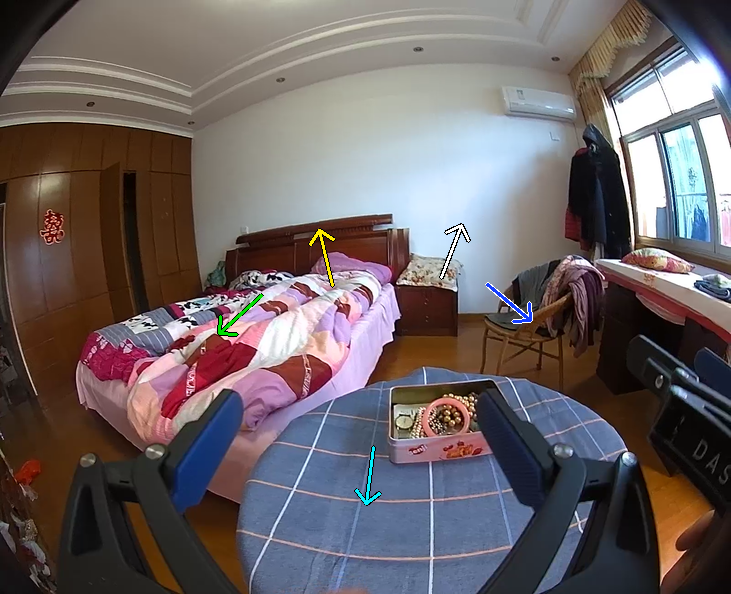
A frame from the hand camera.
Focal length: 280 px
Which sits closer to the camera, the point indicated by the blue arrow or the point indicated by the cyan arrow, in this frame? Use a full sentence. Depth-wise, of the point indicated by the blue arrow and the point indicated by the cyan arrow, the nearer is the point indicated by the cyan arrow.
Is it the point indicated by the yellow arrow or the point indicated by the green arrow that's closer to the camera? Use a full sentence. Of the point indicated by the yellow arrow and the point indicated by the green arrow, nearest the camera position is the point indicated by the green arrow.
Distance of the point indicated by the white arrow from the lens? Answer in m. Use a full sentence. In camera coordinates, the point indicated by the white arrow has a depth of 2.361 m.
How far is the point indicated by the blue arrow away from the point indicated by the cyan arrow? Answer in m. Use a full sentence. The real-world distance between the point indicated by the blue arrow and the point indicated by the cyan arrow is approximately 1.131 m.
